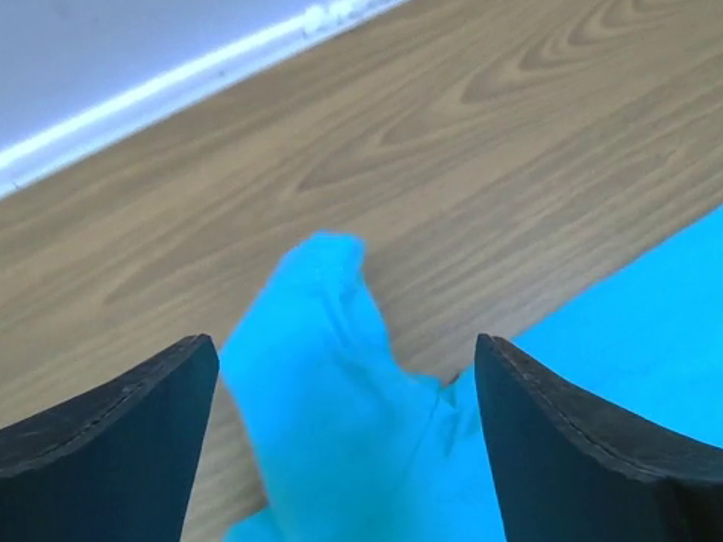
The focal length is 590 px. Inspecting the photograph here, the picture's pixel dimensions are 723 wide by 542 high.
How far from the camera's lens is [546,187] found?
0.27 meters

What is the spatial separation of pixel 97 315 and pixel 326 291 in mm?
101

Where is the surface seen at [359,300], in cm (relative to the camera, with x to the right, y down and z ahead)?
(-0.1, 1.2, 24.9)

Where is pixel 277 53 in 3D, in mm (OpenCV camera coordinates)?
(-41, -108, 295)

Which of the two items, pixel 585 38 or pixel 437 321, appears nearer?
pixel 437 321

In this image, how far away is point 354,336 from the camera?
0.787 feet

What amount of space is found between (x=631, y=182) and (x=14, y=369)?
287 millimetres

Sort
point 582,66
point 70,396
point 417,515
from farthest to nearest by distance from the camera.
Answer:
1. point 582,66
2. point 70,396
3. point 417,515

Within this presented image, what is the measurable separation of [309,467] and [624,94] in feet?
0.75

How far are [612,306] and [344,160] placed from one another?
137 mm

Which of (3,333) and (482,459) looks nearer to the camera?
(482,459)

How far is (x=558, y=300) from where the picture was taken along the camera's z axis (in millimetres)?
258

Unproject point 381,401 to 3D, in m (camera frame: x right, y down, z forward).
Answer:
(0.008, 0.051, 0.232)

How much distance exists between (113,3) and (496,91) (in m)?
0.17

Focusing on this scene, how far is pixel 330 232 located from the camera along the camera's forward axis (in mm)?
267

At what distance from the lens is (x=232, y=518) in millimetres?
232

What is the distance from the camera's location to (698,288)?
256 mm

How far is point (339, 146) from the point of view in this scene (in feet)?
0.92

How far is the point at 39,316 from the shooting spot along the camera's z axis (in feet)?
0.84

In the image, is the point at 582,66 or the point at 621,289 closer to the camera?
the point at 621,289

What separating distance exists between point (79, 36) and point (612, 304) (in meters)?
0.25

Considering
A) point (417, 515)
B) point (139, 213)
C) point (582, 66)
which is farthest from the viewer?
point (582, 66)

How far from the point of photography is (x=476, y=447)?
0.23 metres
